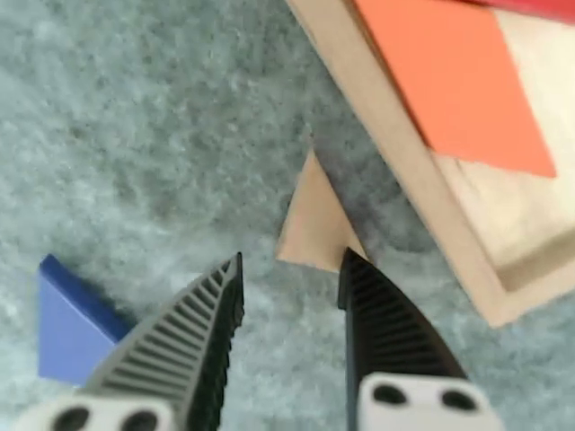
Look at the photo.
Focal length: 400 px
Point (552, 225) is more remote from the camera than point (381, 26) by 3 centimetres.
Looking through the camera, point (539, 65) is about 10 centimetres away.
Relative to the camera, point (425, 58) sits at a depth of 10 centimetres.
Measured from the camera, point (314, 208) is 12 centimetres away.
